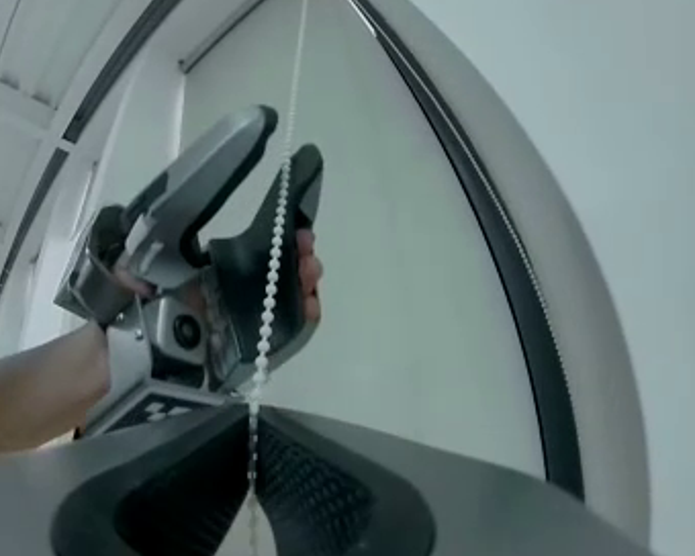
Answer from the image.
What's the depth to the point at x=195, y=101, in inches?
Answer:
36.0 in
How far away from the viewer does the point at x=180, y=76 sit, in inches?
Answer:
39.4 in
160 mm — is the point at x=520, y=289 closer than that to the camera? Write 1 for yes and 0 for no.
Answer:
0
